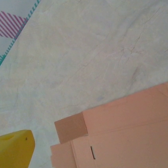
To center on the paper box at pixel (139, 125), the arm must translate right.
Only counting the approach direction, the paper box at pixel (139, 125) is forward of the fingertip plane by 0.080 m.
